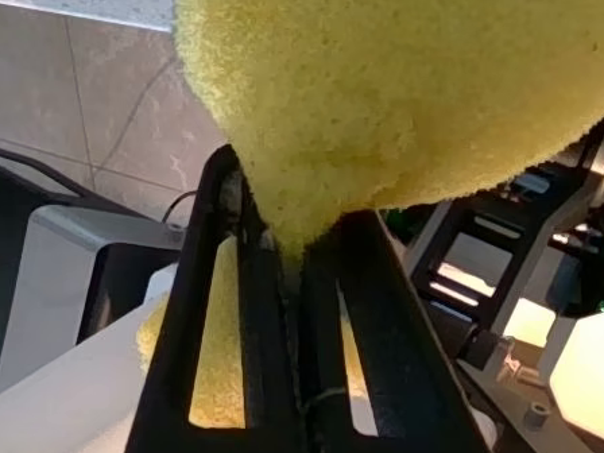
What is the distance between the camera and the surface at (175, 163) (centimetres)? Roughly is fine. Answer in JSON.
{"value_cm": 159}
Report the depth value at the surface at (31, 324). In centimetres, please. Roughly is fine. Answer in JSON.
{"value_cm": 51}
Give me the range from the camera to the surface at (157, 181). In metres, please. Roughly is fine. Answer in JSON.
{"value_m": 1.63}
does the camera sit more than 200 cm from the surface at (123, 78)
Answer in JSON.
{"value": false}
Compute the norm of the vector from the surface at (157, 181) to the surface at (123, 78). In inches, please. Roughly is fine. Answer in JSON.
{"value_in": 8}
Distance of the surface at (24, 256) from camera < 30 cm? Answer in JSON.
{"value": false}
